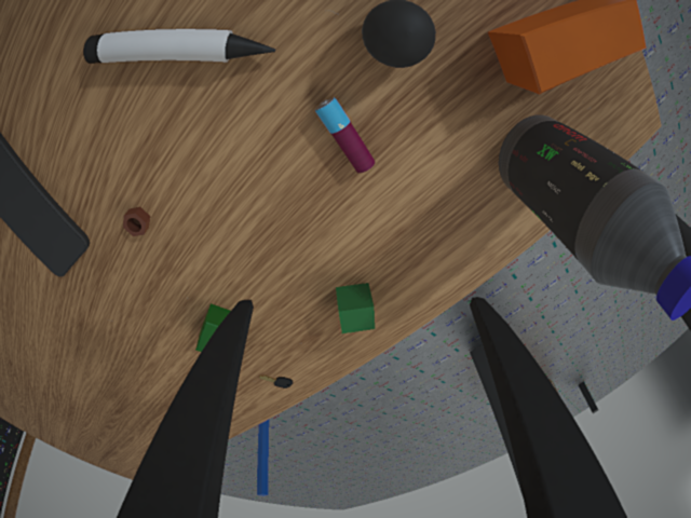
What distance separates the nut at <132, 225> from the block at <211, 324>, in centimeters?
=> approx. 10.6cm
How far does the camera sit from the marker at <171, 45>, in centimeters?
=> approx. 13.6cm
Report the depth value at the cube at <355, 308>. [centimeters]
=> approx. 26.0cm
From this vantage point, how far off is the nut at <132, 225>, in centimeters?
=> approx. 21.6cm
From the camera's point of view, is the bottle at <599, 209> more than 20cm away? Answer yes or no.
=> no
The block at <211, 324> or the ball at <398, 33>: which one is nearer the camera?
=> the ball
